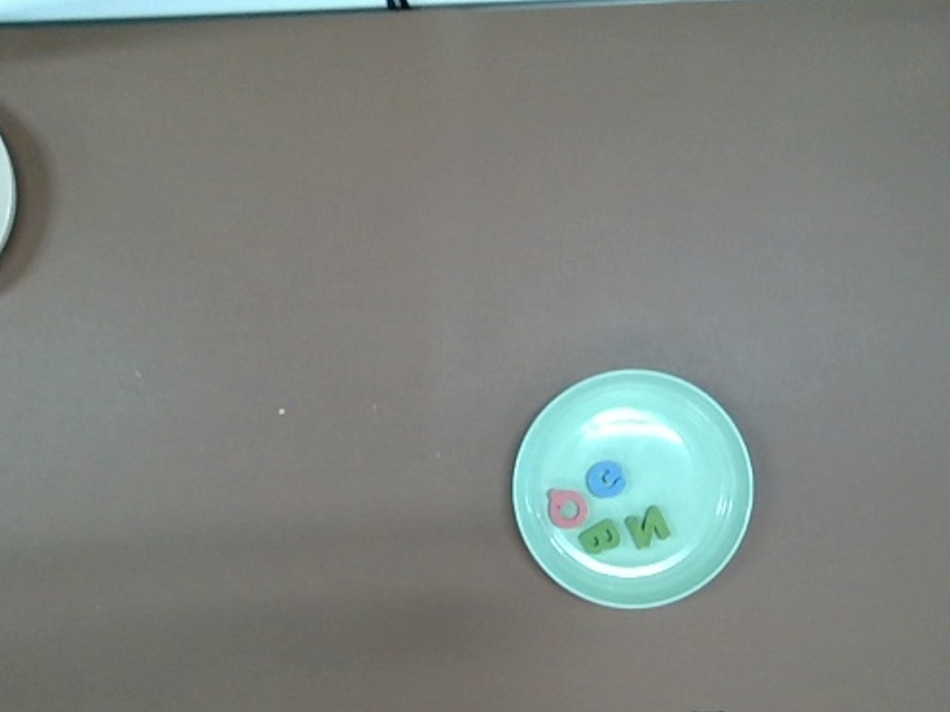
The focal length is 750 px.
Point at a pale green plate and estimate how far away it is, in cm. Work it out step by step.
Position in the image: (634, 484)
Edges: (513, 489), (753, 489)
Size in pixels = 753 - 513 = 240 px
Real size ~ 19.8 cm
Depth = focal length * real size / size in pixels = 750 * 19.8 / 240 = 61.9 cm
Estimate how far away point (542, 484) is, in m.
0.634
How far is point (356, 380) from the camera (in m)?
0.644
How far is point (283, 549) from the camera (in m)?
0.655
